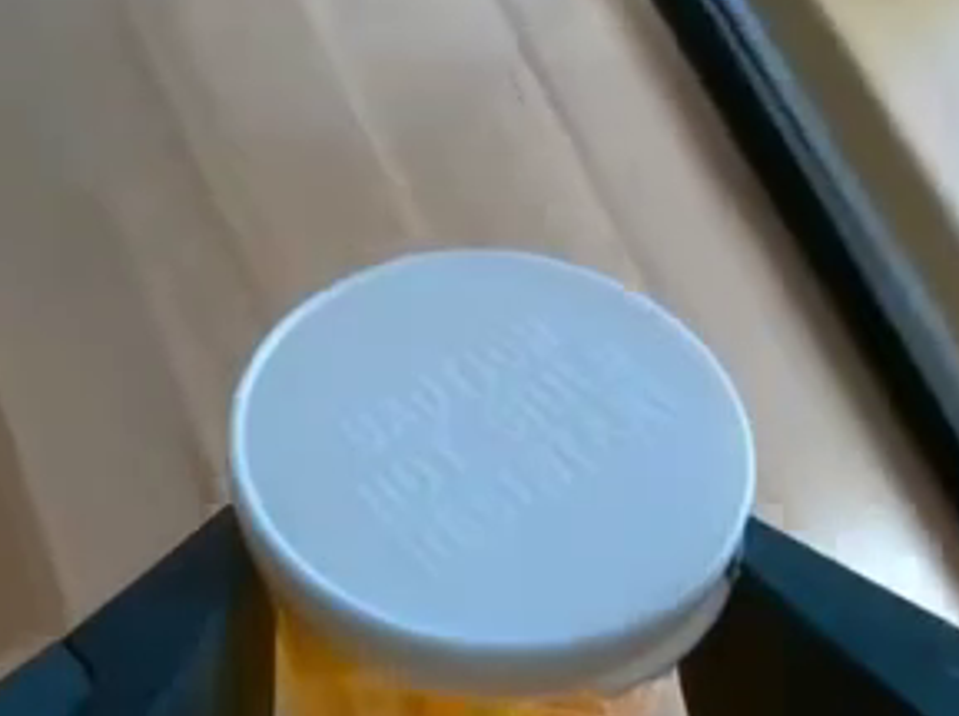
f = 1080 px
The width of the white cap at pixel (496, 469) is 0.042 m.
In camera coordinates, the white cap at pixel (496, 469) has a depth of 0.086 m.
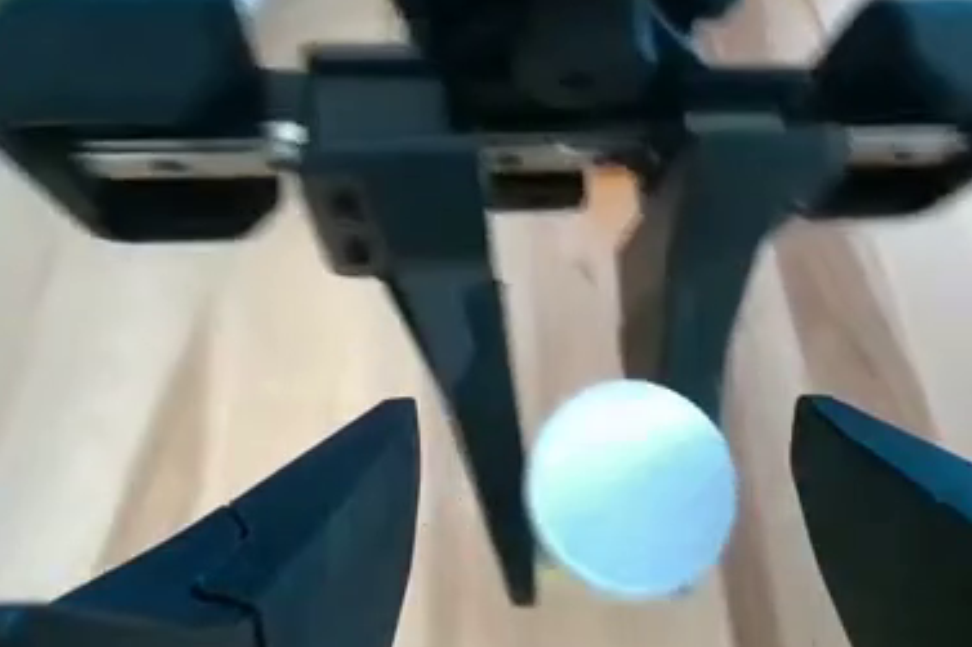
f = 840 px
In camera coordinates, the white cap has a depth of 0.098 m.
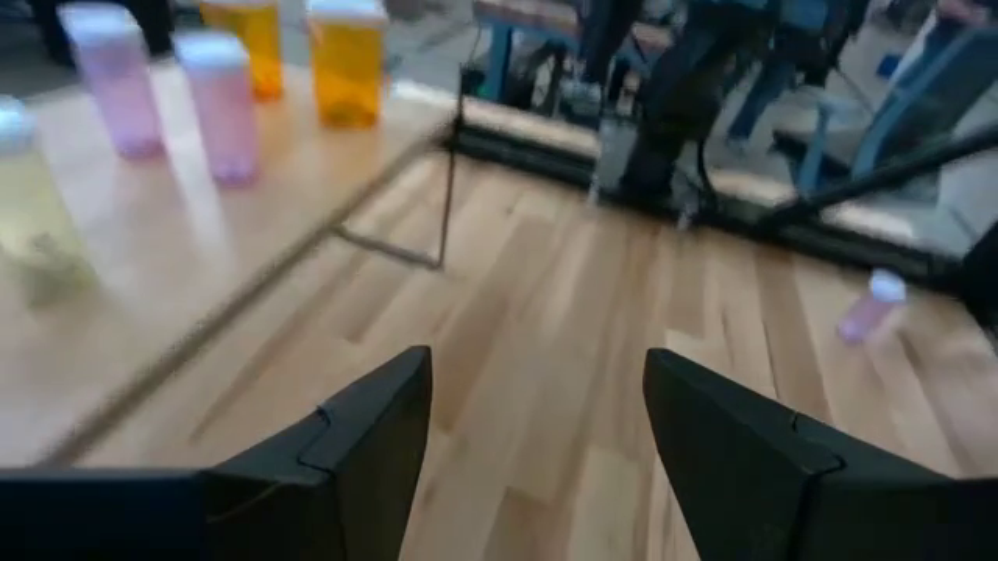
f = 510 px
In camera coordinates, the white cap at pixel (889, 290) has a depth of 0.432 m.
